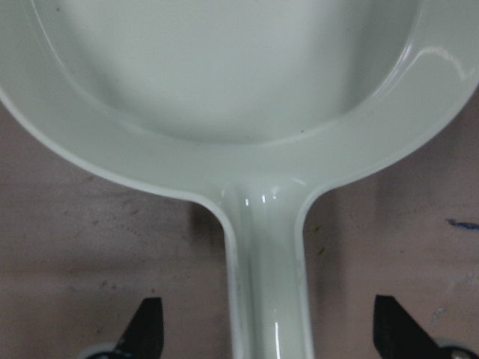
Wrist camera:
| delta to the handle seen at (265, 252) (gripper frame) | left by 0.002 m, up by 0.031 m and back by 0.020 m |
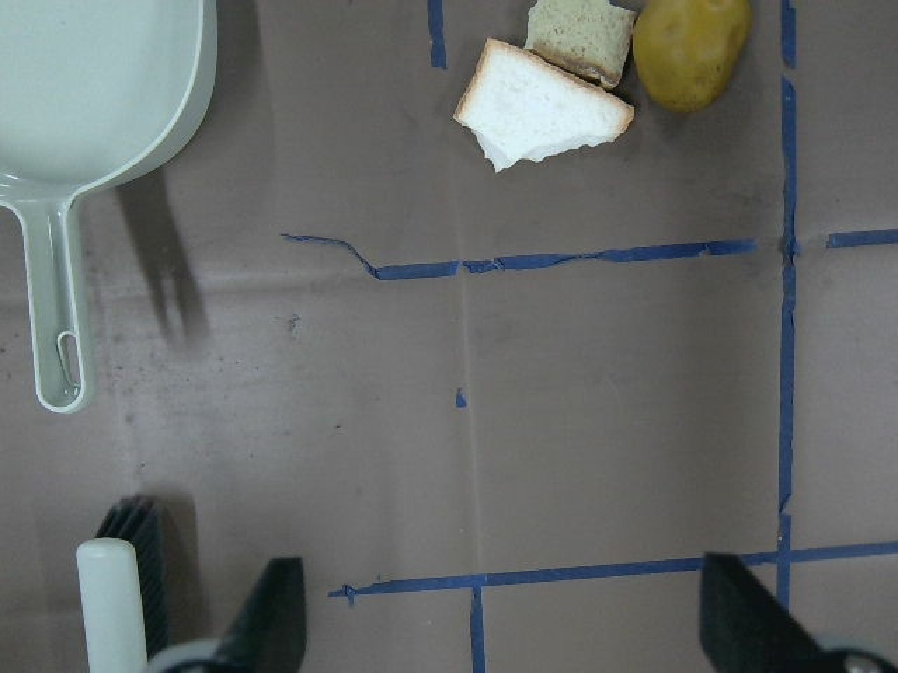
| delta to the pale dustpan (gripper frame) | left by 0.246 m, up by 0.200 m and forward by 0.300 m |
